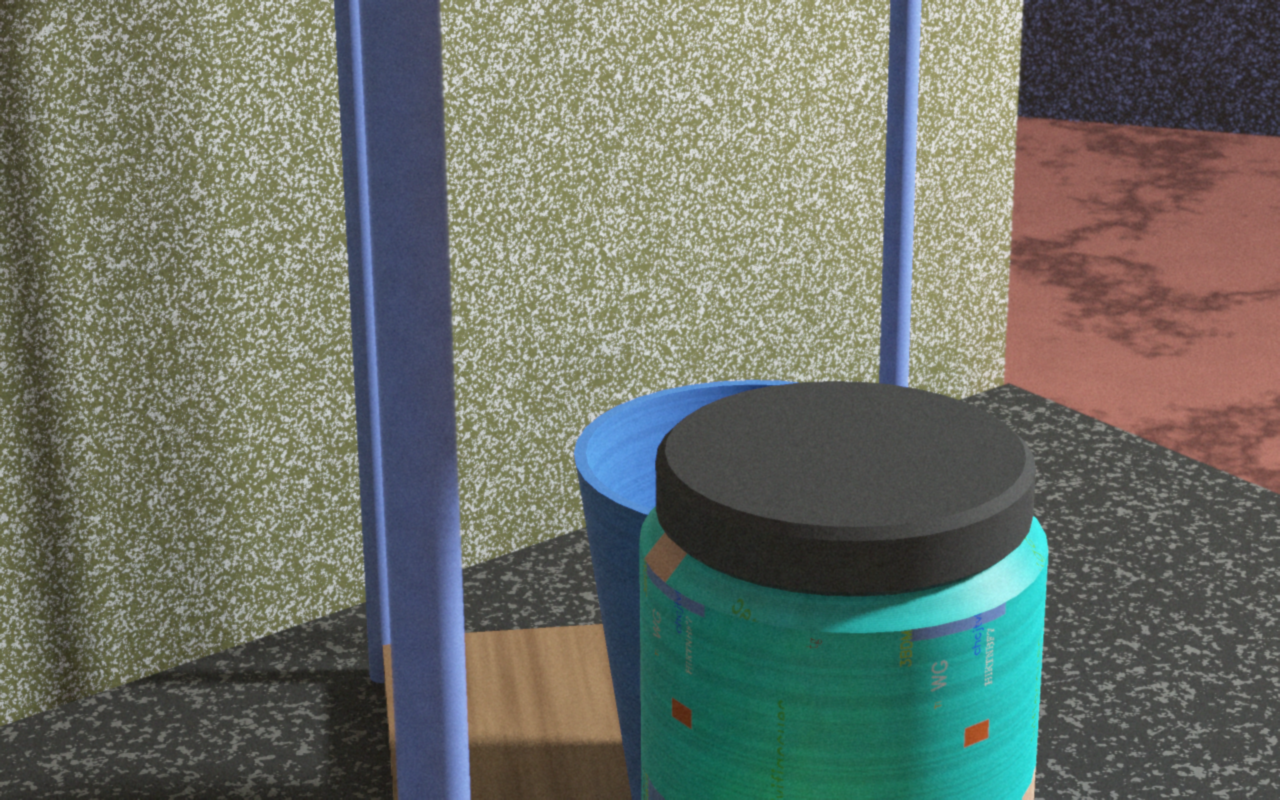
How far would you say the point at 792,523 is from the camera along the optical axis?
0.508m

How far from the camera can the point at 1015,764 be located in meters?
0.541

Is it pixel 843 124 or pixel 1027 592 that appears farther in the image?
pixel 843 124

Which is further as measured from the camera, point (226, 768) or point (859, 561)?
point (226, 768)

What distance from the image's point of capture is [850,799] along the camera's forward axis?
52.3 centimetres

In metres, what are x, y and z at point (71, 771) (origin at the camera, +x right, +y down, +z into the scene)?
(-0.158, 0.103, 0.735)

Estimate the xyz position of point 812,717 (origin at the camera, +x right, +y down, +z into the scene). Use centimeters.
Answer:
(3.4, 6.2, 51.7)

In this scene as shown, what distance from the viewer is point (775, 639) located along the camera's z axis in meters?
0.513

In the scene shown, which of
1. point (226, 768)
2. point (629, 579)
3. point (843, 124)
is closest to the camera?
point (629, 579)

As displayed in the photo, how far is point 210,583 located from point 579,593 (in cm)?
11.5

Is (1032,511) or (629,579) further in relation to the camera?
(629,579)

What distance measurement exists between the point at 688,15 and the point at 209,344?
19.5 cm

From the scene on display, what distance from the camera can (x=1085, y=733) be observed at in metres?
0.750

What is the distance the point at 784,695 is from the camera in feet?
1.695

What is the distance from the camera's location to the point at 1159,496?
0.897m

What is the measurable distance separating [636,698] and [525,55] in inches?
9.75

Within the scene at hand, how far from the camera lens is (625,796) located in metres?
0.697

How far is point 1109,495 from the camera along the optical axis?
89.8 cm

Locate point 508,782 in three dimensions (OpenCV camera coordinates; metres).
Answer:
(-0.035, 0.102, 0.704)

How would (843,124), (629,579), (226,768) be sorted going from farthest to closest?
(843,124), (226,768), (629,579)

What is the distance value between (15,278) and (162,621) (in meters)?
0.124

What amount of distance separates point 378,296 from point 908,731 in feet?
0.850

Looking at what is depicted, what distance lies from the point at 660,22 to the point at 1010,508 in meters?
0.367
